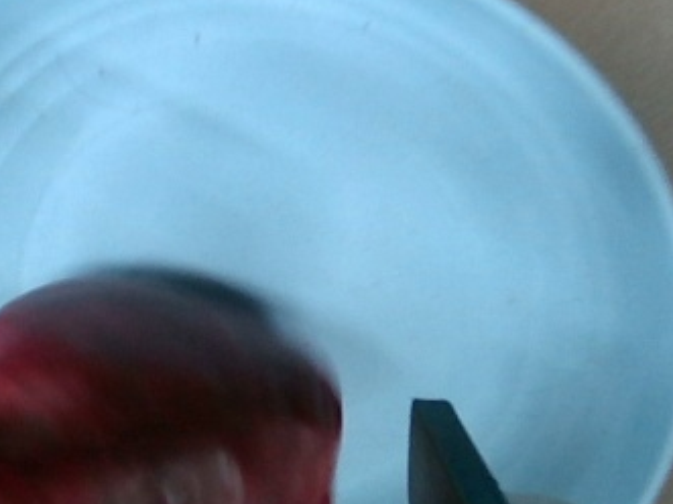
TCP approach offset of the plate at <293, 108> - 0.023 metres
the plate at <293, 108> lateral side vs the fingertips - right
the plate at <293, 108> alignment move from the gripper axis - right by 0.026 metres; up by 0.069 metres
